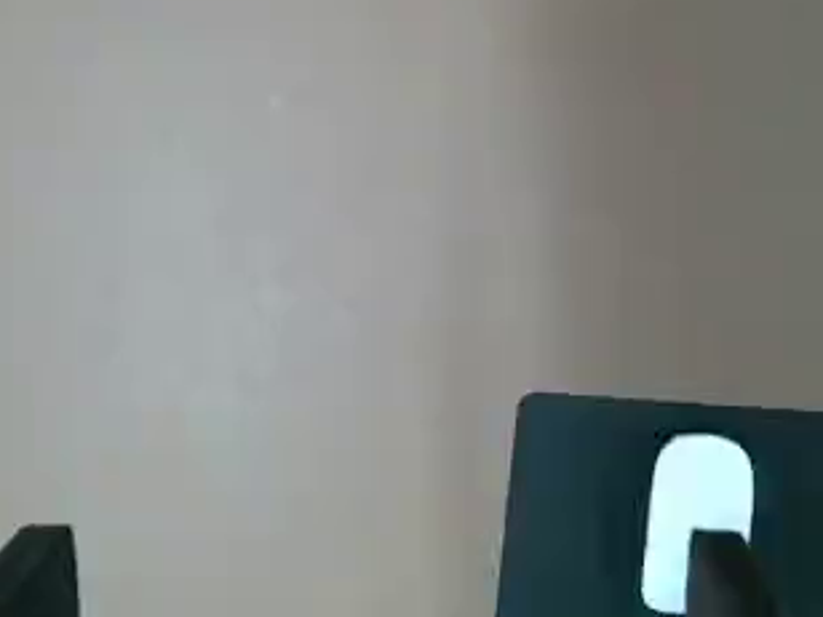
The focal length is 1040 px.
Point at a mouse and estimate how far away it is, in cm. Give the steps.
Location: (704, 474)
Edge pixels: (647, 520), (748, 530)
Apparent size = sqrt((748 - 647)^2 + (530 - 520)^2) = 101 px
Physical size ≈ 5.9 cm
Distance = focal length * physical size / apparent size = 1040 * 5.9 / 101 = 60.8 cm
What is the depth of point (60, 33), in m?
0.55
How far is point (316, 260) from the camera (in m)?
0.57
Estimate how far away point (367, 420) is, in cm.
59.0
